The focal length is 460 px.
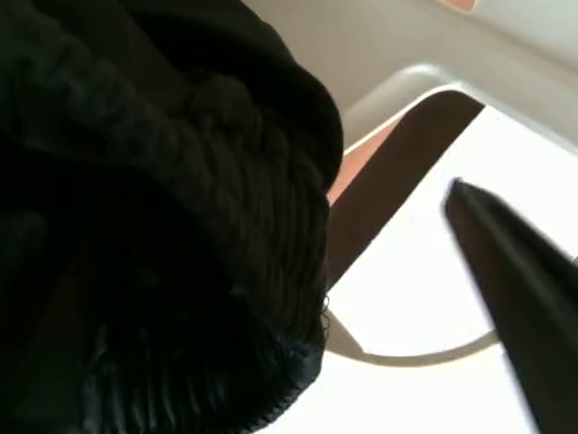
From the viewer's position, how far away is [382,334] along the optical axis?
1.924 ft

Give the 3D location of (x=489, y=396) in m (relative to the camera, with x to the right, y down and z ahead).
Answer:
(0.208, 0.187, 0.495)

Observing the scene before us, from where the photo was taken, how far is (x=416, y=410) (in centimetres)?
53.9

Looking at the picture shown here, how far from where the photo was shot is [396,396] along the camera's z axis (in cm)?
55.8

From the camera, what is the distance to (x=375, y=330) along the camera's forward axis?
0.593 meters

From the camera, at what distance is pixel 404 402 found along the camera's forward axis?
55.0 cm

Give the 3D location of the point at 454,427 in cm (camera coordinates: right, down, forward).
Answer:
(17.6, 22.6, 50.7)

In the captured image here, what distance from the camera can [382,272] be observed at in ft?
1.982

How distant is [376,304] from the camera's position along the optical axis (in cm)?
60.5

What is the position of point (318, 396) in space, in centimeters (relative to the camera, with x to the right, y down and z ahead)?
(3.9, 24.0, 62.1)

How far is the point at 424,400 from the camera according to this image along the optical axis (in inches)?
21.10

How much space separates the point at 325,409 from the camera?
0.616 meters
